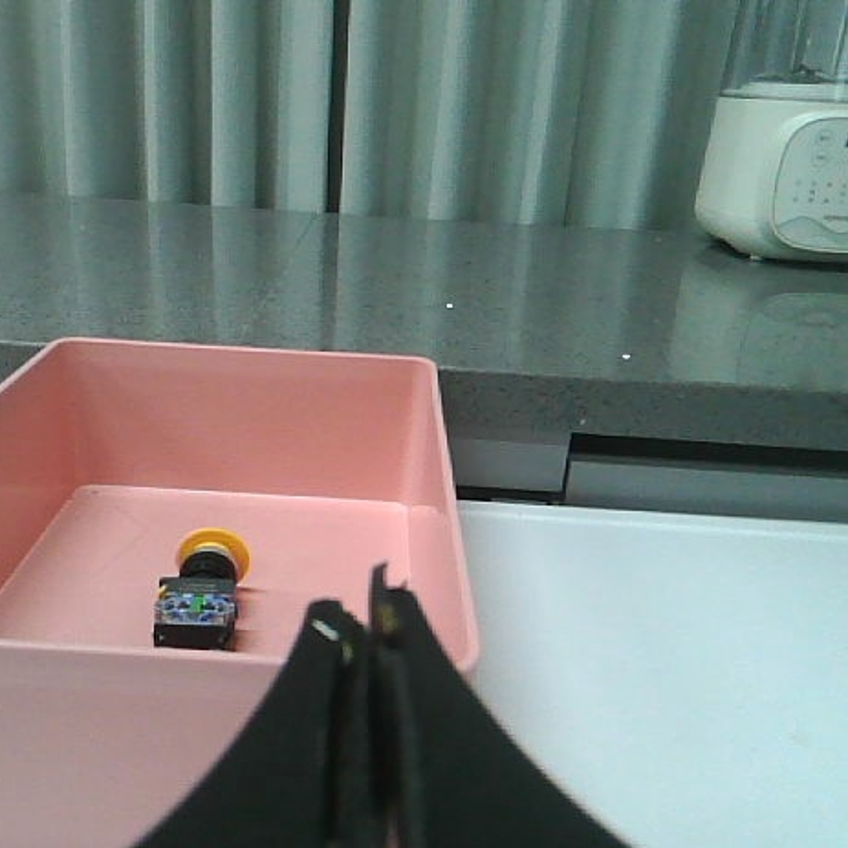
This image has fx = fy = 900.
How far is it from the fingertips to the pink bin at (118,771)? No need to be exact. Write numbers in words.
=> eight inches
